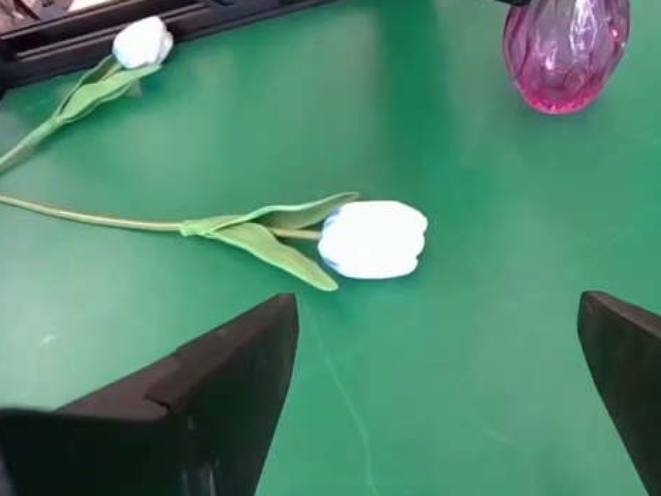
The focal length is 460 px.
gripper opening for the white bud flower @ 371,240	4.9 centimeters
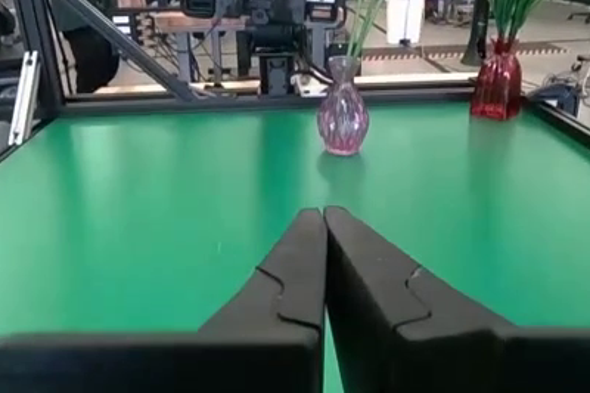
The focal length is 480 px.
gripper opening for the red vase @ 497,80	6.1 centimeters
